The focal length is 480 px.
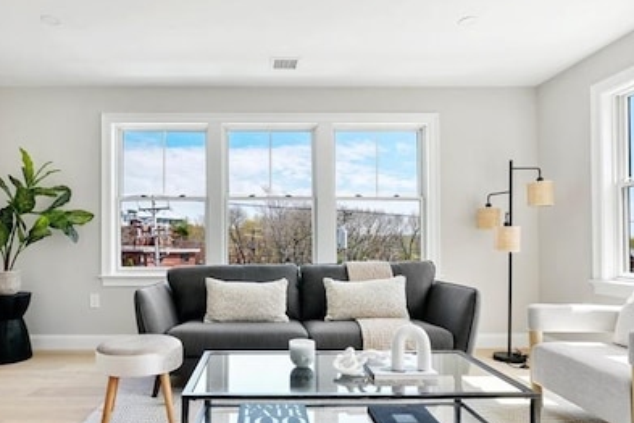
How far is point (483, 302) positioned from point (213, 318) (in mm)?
2626

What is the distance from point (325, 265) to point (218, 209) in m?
1.25

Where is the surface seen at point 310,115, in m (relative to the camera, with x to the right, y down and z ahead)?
(-0.08, -0.87, 4.54)

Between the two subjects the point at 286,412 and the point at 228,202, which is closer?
the point at 286,412

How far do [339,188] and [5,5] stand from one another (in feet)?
9.55

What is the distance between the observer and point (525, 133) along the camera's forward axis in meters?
4.76

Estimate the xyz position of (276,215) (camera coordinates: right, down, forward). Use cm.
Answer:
(-39, 5, 455)

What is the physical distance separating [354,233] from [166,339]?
2.40 m

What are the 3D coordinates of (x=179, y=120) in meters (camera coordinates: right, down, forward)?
(-1.28, -0.83, 4.44)

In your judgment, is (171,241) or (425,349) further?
(171,241)

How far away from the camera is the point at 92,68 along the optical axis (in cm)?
392

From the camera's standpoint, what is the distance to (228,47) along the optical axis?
11.9 ft

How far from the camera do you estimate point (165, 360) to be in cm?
240

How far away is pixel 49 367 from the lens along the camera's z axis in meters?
3.54

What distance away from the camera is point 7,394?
2.87 m

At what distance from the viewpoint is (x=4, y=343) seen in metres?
3.62

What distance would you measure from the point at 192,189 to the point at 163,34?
1526 mm

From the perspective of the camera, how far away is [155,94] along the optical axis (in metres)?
4.43

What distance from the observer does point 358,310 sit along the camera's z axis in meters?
3.42

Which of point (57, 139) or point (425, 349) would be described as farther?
point (57, 139)

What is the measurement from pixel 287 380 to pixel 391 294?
179cm

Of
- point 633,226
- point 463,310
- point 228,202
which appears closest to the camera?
point 463,310

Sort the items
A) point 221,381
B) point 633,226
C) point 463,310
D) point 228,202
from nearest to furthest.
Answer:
1. point 221,381
2. point 463,310
3. point 633,226
4. point 228,202
